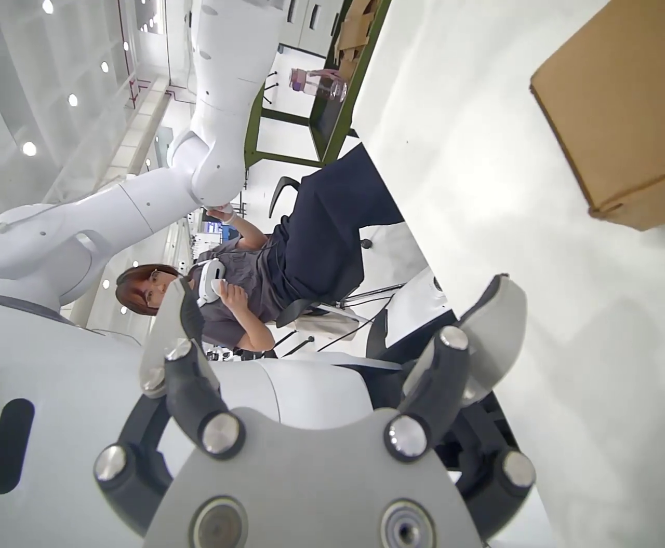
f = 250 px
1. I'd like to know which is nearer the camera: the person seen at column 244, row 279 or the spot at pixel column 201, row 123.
Pretty sure it's the spot at pixel column 201, row 123.
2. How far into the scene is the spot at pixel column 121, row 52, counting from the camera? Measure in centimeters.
506.8cm.
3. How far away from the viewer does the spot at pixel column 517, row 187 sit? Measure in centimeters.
Close to 20.0cm.
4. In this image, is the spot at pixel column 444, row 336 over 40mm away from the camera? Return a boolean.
true
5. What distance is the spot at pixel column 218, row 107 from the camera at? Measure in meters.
The camera is 0.325m from the spot at pixel column 218, row 107.
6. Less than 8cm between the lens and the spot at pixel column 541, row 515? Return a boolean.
false
